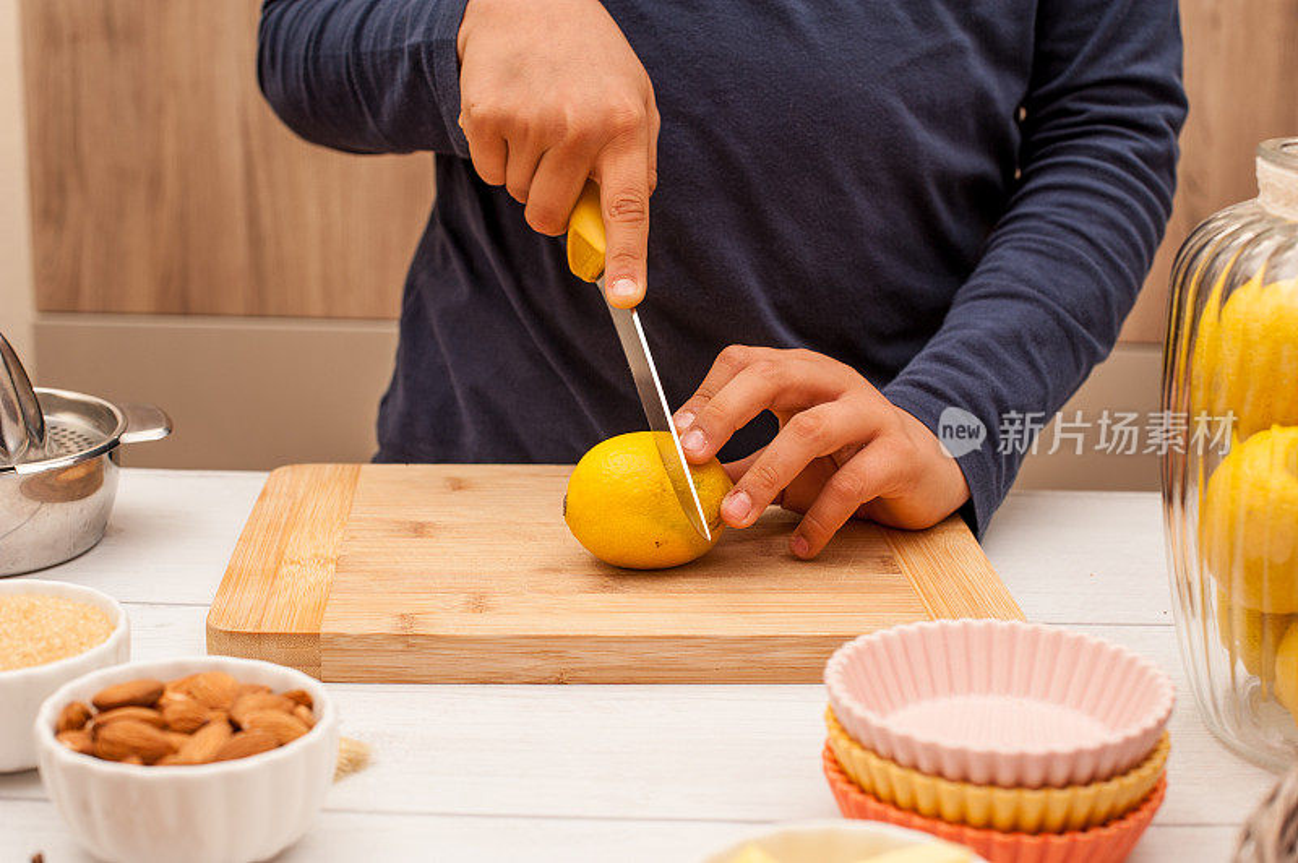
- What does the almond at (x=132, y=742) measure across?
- 1.3cm
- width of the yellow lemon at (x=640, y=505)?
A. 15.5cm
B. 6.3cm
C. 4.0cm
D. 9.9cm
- B.
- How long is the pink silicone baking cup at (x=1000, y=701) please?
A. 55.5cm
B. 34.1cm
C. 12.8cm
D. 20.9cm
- C.
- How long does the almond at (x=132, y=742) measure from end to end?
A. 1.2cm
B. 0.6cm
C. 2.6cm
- C.
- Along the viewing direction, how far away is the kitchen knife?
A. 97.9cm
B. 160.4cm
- A.
